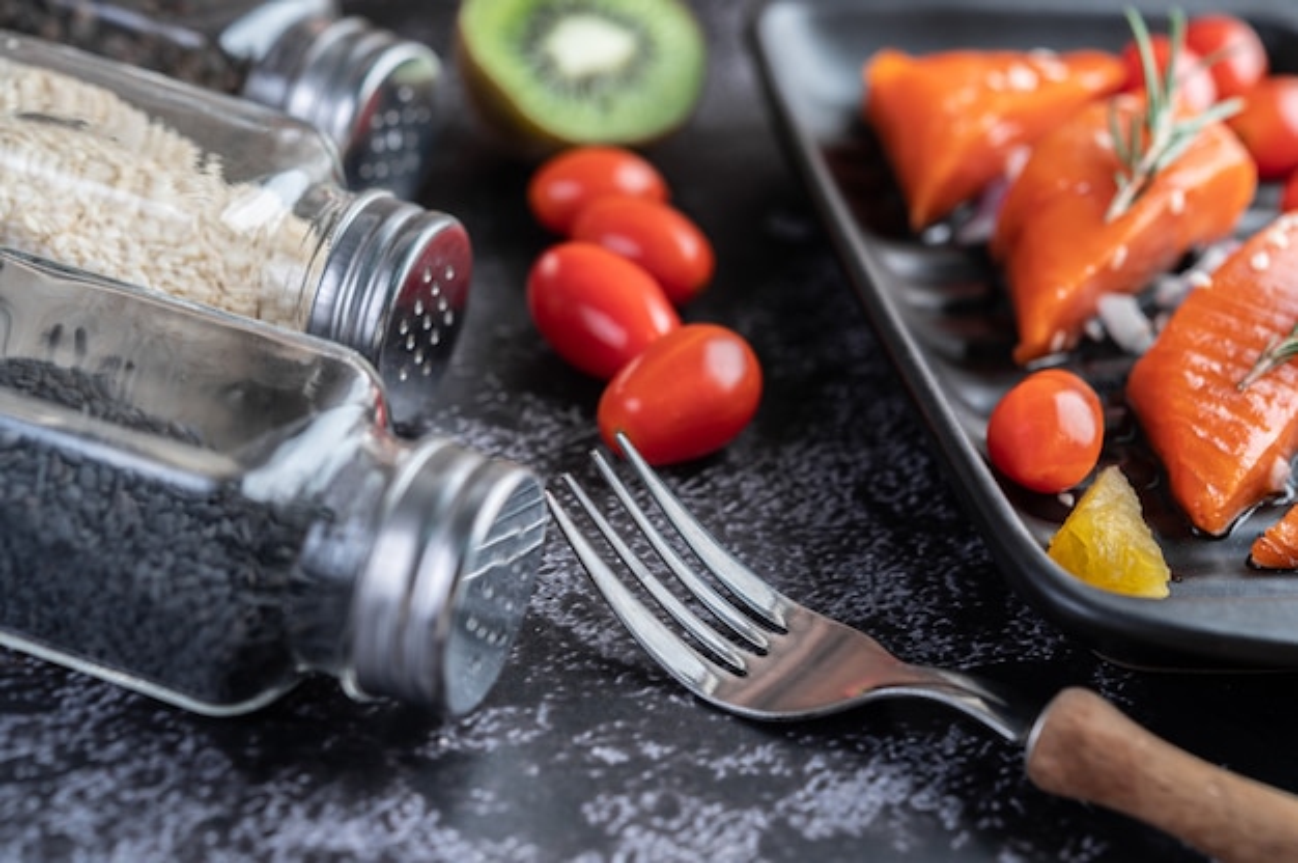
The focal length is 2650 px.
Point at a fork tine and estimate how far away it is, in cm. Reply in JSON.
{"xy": [679, 563], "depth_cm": 43.7}
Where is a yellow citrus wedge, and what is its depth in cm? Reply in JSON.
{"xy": [1112, 540], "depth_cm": 43.0}
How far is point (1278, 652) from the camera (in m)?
0.410
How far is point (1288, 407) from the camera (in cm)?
45.9
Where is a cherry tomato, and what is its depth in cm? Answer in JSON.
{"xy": [683, 395], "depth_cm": 47.5}
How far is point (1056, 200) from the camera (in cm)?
51.5
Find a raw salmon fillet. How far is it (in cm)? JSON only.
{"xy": [1095, 245], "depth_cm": 50.5}
